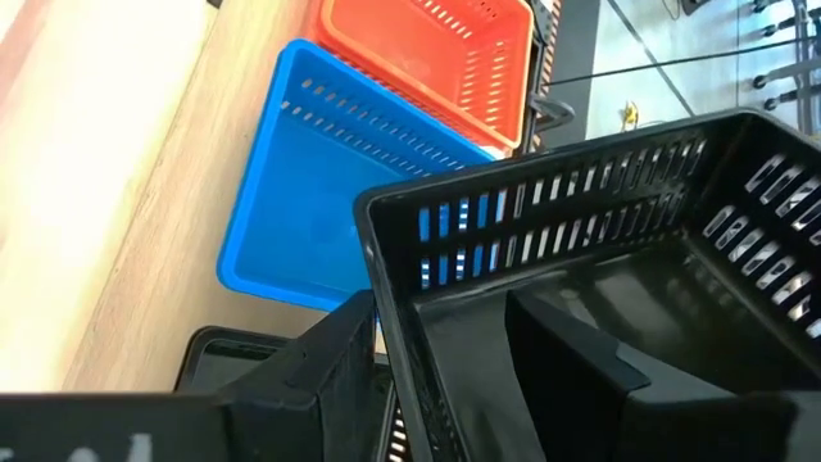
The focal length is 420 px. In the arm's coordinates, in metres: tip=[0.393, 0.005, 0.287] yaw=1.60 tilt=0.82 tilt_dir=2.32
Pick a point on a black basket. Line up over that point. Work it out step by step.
Black basket: at (592, 248)
Where the gripper would land: (302, 299)
Offset right in the image ≈ 0.101 m
Offset up in the image ≈ 0.022 m
Image right, in the arm's axes = (cos(yaw), sin(yaw)) = (cos(1.60), sin(1.60)) = (-0.029, 1.000)
Image up, in the arm's axes = (-sin(yaw), cos(yaw)) = (-1.000, -0.029)
Move = offset right · image right + offset up · image up = 0.101 · (-0.029, 1.000) + 0.022 · (-1.000, -0.029) = (-0.025, 0.100) m
New position = tip + move = (0.393, 0.005) + (-0.025, 0.100) = (0.368, 0.105) m
Distance to move = √((-0.025)² + 0.100²) = 0.103 m
Lined up before moving (within 0.02 m)? 0.103 ≥ 0.02, so no
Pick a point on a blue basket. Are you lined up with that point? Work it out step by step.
Blue basket: at (347, 140)
Where the gripper would land: (302, 299)
Offset right in the image ≈ 0.048 m
Offset up in the image ≈ 0.097 m
Image right, in the arm's axes = (cos(yaw), sin(yaw)) = (cos(1.60), sin(1.60)) = (-0.029, 1.000)
Image up, in the arm's axes = (-sin(yaw), cos(yaw)) = (-1.000, -0.029)
Move = offset right · image right + offset up · image up = 0.048 · (-0.029, 1.000) + 0.097 · (-1.000, -0.029) = (-0.098, 0.045) m
New position = tip + move = (0.393, 0.005) + (-0.098, 0.045) = (0.295, 0.050) m
Distance to move = √((-0.098)² + 0.045²) = 0.108 m
Lined up (within 0.02 m)? 0.108 ≥ 0.02, so no
